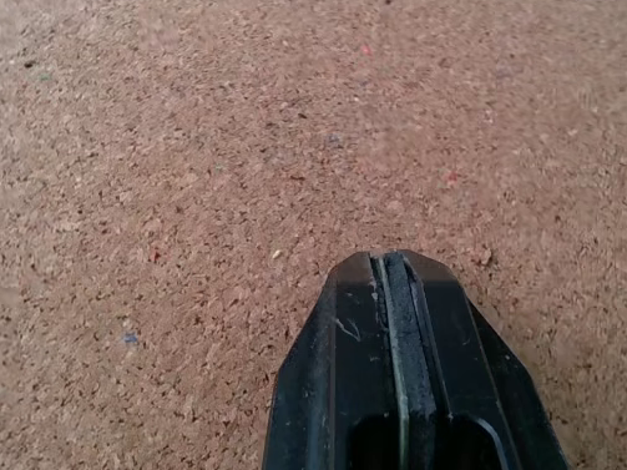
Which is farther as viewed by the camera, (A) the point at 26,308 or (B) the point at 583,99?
(B) the point at 583,99

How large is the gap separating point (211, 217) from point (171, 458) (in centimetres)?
5.2

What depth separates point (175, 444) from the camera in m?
0.094

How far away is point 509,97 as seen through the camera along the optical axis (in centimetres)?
13.7

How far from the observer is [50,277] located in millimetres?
111

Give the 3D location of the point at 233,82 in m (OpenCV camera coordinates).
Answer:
(-0.022, -0.043, 0.140)

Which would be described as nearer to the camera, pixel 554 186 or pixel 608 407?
pixel 608 407

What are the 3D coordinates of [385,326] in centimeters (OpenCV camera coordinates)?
(1.1, 1.4, 7.4)

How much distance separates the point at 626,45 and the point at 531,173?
65 mm

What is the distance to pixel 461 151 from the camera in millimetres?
128

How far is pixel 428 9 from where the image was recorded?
156mm

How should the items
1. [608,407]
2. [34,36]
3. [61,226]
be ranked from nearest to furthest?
[608,407]
[61,226]
[34,36]

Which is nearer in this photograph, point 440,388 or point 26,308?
point 440,388

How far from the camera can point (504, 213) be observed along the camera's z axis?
118 millimetres

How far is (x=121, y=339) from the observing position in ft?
0.340

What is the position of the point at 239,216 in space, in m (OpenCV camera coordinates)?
(-0.017, -0.004, 0.118)

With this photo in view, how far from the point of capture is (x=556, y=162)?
0.412 ft

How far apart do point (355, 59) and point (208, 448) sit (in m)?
0.110

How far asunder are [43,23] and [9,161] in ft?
0.174

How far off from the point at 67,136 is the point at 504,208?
113mm

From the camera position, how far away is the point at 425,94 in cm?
13.8

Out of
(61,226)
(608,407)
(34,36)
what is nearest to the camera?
(608,407)
